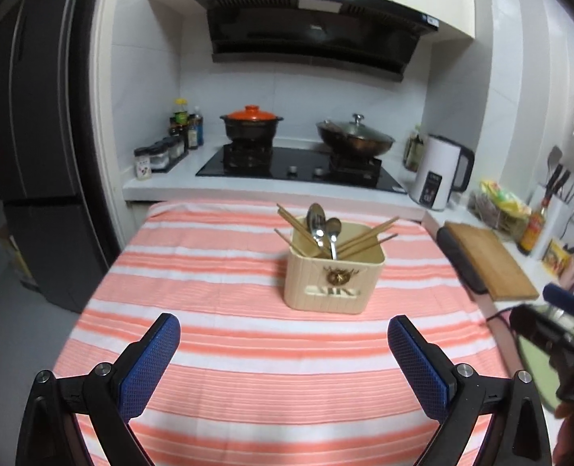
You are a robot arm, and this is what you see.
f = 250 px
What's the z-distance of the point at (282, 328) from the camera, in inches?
Maybe 15.9 inches.
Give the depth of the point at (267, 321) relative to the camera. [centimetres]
It's roughly 41.3 centimetres from the lens.
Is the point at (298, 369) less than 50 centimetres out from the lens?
Yes.
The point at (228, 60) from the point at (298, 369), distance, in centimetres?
The distance is about 120.4 centimetres.
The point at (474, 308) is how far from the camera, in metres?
It's roughly 0.443 metres from the lens.
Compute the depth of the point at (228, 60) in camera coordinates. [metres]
Somewhere near 0.925 metres.
